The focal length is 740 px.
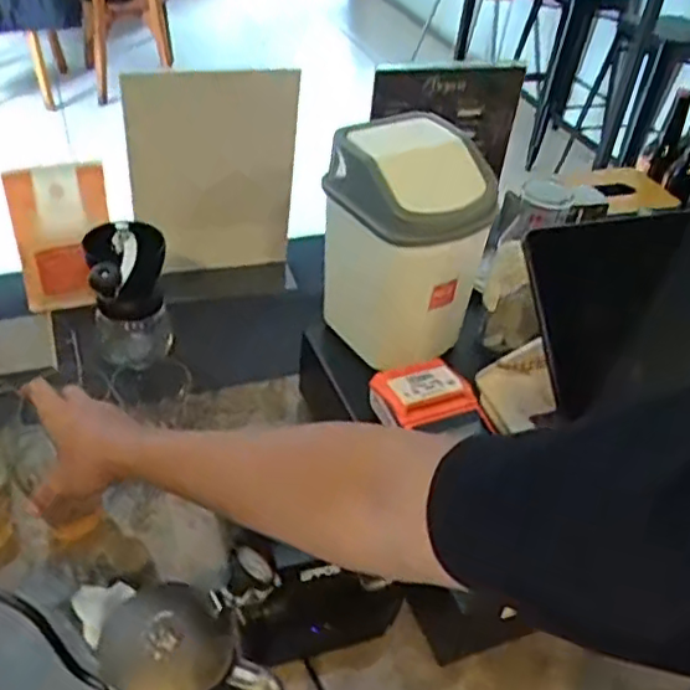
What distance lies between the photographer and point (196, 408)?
0.86 metres

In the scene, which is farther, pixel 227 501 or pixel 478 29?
pixel 478 29

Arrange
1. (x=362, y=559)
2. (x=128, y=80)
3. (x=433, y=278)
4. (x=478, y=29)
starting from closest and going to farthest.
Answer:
1. (x=362, y=559)
2. (x=433, y=278)
3. (x=128, y=80)
4. (x=478, y=29)

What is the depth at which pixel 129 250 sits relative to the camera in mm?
756

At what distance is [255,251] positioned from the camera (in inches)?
39.32

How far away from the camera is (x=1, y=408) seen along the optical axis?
0.76 meters

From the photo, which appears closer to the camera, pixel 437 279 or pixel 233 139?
pixel 437 279

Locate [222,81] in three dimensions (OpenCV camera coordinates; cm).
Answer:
(-11.9, -25.7, 72.2)

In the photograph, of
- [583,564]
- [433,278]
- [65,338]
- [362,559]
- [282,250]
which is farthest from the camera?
[282,250]

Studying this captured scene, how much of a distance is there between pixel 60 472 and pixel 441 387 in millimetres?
339

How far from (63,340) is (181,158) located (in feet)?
0.86

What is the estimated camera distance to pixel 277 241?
1022 mm

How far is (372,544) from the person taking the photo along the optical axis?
401mm

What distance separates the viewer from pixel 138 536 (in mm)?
805

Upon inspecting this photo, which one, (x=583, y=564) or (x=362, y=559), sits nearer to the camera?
(x=583, y=564)

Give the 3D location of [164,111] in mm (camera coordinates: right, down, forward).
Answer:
(-189, -245, 775)

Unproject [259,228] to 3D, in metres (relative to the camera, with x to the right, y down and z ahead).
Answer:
(-0.112, -0.152, 0.971)

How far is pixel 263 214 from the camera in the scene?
0.94 metres

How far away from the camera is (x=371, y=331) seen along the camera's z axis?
77.8 centimetres

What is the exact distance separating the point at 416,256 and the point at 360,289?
0.324ft

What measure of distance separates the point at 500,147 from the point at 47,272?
2.089 feet

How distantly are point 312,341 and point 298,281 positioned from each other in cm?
25.4

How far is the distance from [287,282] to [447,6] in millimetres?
1974
